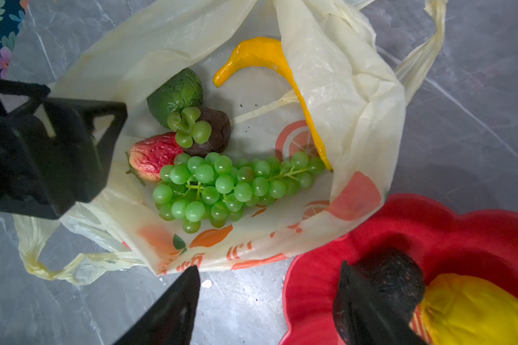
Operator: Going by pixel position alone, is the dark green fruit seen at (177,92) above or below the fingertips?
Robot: Above
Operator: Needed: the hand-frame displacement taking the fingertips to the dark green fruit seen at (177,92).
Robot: Left by 10.1 cm, up by 5.4 cm, forward by 17.5 cm
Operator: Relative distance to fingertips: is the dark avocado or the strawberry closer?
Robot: The dark avocado
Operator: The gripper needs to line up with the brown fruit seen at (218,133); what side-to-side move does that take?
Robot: Left by 5.2 cm
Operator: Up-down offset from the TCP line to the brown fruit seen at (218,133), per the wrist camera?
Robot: Up by 1.8 cm
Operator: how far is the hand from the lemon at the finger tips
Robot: 15.2 cm
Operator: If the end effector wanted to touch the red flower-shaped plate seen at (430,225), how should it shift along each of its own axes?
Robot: Right by 14.1 cm, down by 3.3 cm, forward by 6.5 cm
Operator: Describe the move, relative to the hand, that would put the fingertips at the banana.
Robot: Right by 0.2 cm, up by 9.1 cm, forward by 19.6 cm
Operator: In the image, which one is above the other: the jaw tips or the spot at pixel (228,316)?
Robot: The jaw tips
